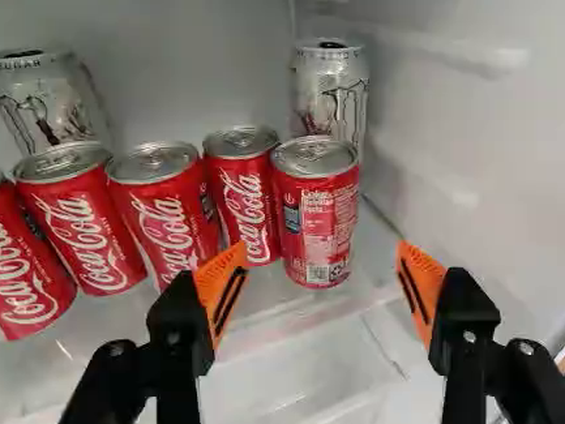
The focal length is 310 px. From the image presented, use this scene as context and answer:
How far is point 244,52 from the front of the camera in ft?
1.176

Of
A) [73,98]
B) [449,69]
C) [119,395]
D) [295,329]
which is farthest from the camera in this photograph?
[73,98]

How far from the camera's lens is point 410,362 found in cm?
32.2

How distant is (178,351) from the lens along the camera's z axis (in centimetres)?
12.2

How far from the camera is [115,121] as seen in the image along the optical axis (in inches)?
14.06

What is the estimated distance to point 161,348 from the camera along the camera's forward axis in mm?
124

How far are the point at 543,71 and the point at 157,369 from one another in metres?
0.203

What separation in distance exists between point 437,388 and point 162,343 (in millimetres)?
284

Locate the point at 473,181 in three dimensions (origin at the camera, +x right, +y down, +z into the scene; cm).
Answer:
(12.0, -1.9, 18.3)

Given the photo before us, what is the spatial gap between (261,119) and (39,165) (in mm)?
250

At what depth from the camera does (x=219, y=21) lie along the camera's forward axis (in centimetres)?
33.5

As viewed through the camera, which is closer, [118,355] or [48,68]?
[118,355]

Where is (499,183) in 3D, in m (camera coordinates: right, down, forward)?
(0.125, -0.016, 0.166)

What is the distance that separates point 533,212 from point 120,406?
0.667 ft

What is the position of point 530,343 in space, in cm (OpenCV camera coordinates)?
(9.3, 5.0, 10.8)

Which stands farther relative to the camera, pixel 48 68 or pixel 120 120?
pixel 120 120

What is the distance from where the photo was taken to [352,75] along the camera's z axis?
0.216 m

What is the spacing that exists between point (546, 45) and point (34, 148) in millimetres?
329

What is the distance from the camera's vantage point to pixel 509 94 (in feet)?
0.474

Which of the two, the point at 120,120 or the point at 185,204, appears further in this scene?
the point at 120,120

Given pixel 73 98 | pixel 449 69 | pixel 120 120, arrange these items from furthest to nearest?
pixel 120 120 → pixel 73 98 → pixel 449 69

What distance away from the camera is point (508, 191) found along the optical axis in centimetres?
16.1

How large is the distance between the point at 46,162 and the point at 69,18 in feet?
0.583
